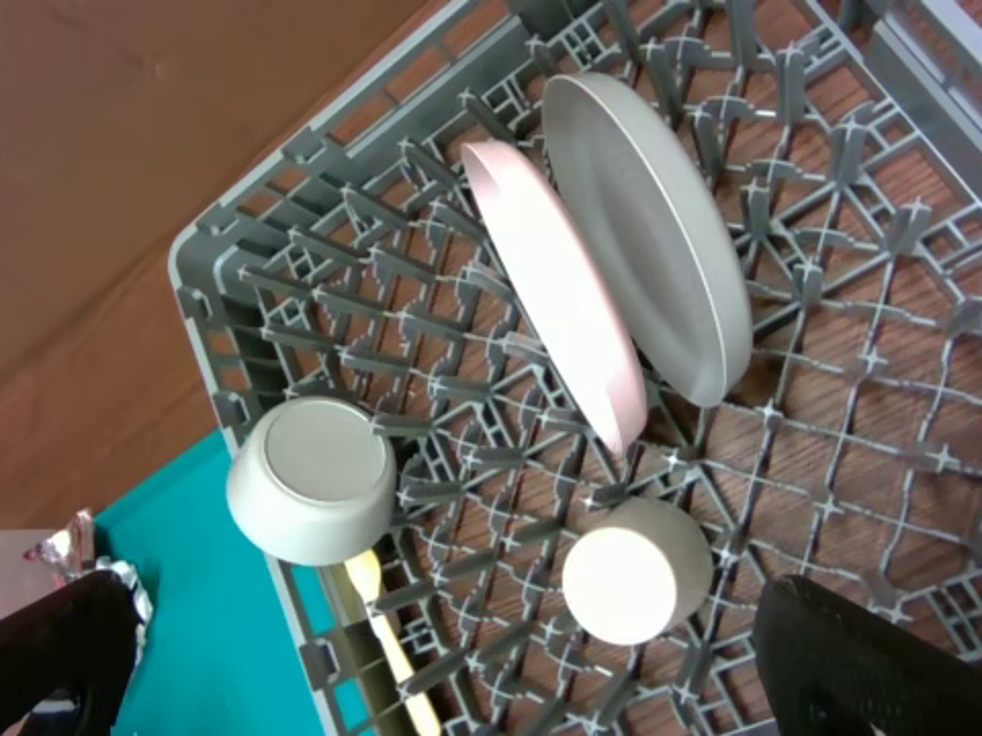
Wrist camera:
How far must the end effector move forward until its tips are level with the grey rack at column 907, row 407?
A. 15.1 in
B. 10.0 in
B. 10.0 in
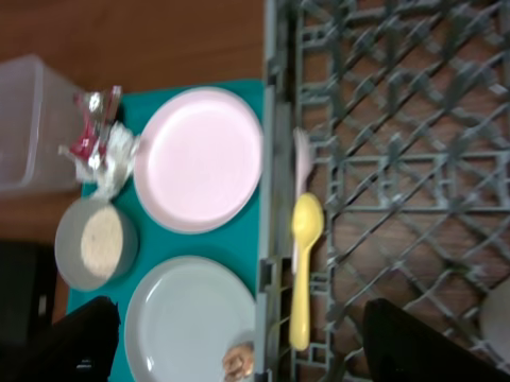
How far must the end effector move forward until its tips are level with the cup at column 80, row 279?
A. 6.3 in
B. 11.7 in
B. 11.7 in
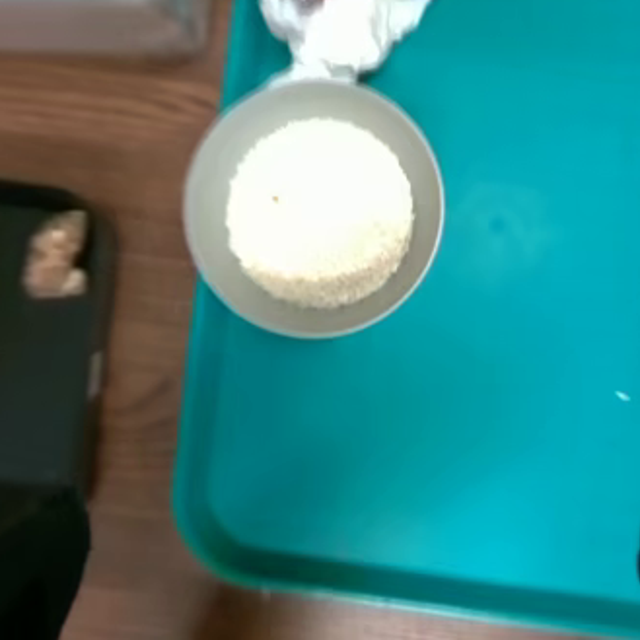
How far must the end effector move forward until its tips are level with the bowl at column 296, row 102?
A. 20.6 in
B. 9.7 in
B. 9.7 in
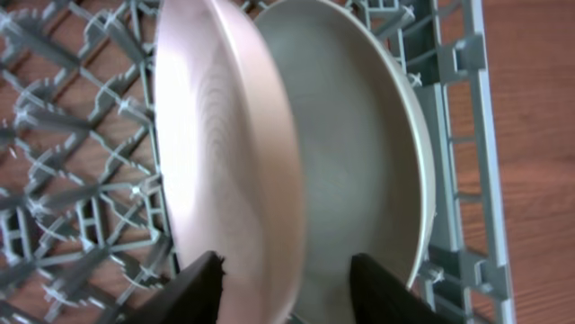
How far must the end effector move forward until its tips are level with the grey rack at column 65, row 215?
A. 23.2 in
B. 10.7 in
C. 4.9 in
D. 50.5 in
C. 4.9 in
